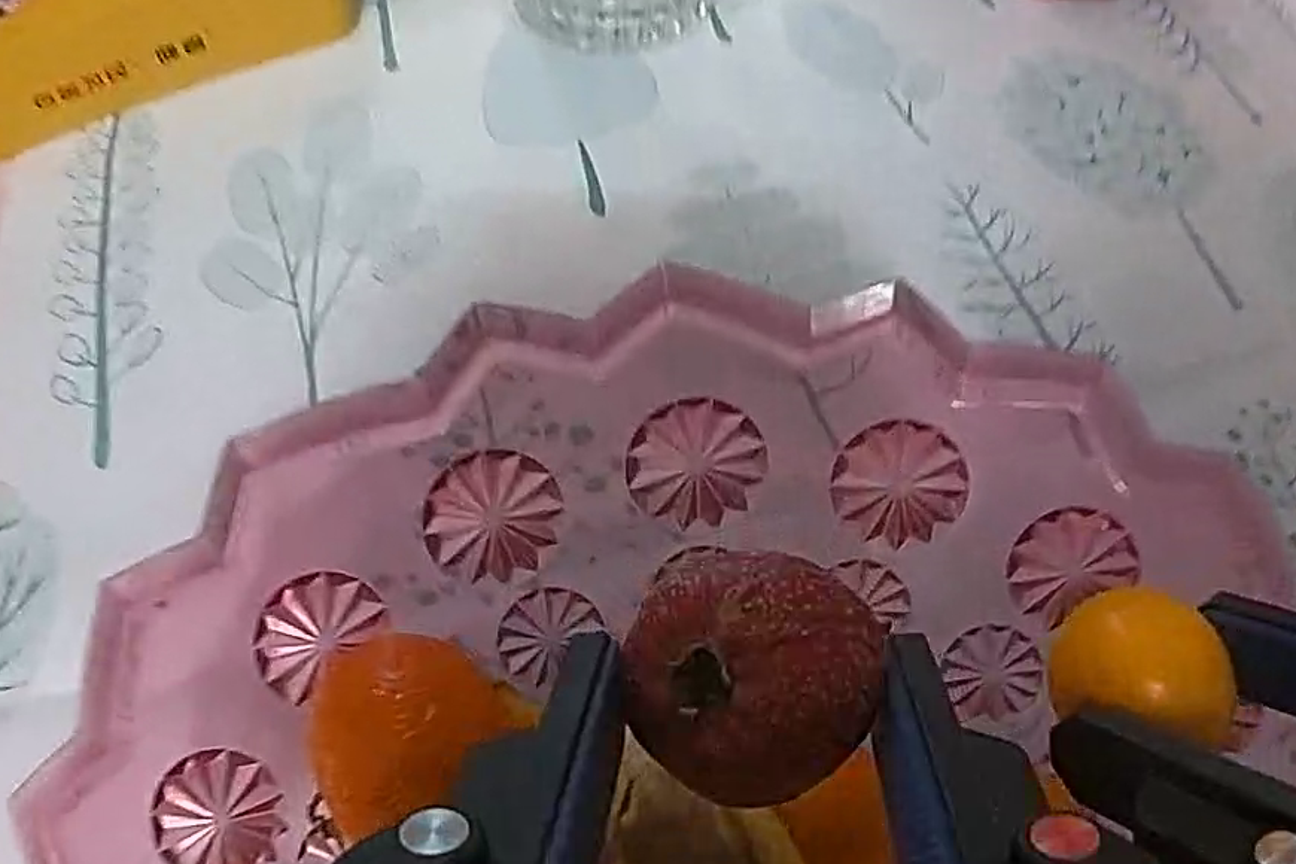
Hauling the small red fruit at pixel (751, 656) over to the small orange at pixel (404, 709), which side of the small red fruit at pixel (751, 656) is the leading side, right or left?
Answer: left
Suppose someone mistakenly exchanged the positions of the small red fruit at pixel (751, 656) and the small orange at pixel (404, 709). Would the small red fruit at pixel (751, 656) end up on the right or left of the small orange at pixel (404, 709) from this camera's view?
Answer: left
